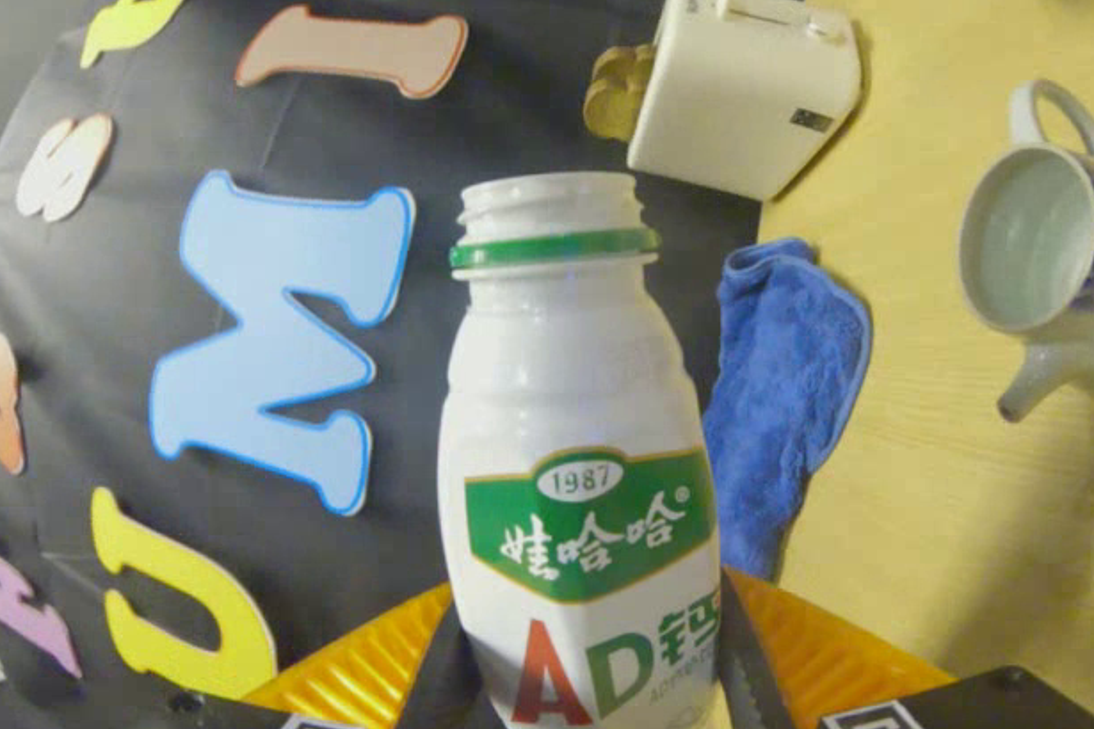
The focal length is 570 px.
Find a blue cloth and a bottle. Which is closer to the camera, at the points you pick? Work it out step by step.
Blue cloth: pixel (796, 319), depth ≈ 42.2 cm
Bottle: pixel (573, 475), depth ≈ 9.2 cm
Compare the depths: 9.2 < 42.2
Closer: bottle
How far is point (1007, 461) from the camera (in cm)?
19.0
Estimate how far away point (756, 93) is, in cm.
39.5
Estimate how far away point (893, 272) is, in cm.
32.6
